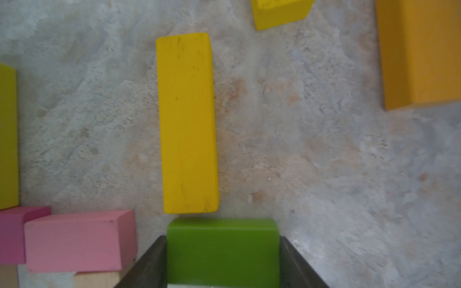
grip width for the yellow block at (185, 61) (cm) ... 2.9
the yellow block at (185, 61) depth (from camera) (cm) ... 8.2
